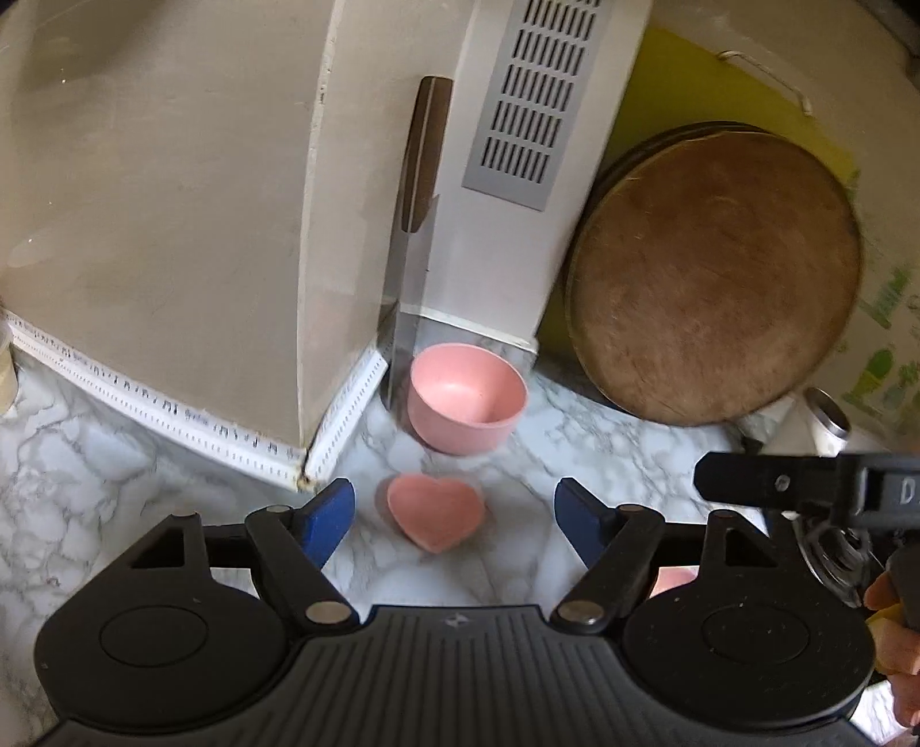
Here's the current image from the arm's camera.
Before I do anything, I need to know how wide the pink bowl at (467, 397) is. Answer in cm. Just the number.
11.0
